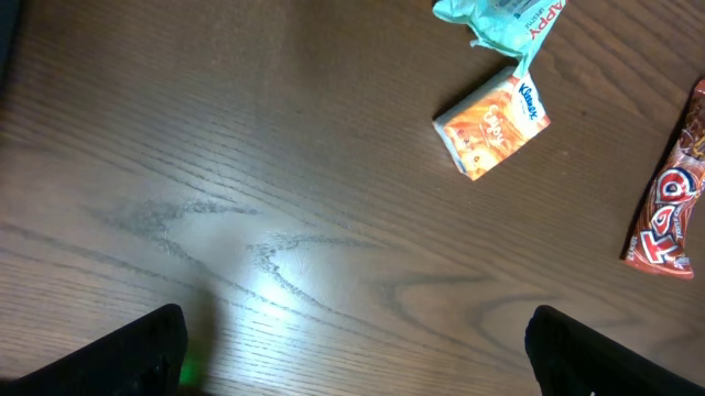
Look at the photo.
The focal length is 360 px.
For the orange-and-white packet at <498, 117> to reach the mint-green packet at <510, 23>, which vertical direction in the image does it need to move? up
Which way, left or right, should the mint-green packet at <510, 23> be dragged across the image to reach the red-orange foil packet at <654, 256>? right
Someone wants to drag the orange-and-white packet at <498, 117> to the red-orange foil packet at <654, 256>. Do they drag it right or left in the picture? right
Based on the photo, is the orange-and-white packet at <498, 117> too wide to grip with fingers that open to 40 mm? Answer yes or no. Yes
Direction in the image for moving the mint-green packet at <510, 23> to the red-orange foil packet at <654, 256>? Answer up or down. down
